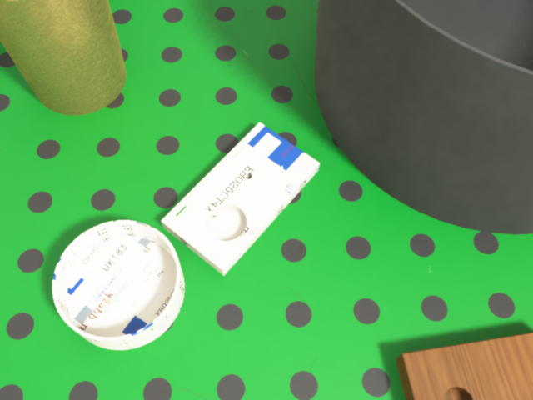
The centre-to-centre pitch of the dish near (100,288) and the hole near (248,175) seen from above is 10 cm.
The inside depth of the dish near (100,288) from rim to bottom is 2 cm.
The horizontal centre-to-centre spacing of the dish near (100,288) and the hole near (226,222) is 7 cm.
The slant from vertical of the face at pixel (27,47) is 1°.
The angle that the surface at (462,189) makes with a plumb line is 2°.
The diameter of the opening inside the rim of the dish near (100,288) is 6 cm.
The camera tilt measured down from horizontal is 63°.
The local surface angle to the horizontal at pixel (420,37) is 89°.
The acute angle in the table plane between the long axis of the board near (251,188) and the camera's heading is 38°.
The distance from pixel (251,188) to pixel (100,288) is 10 cm.
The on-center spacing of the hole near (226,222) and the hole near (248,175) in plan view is 3 cm.
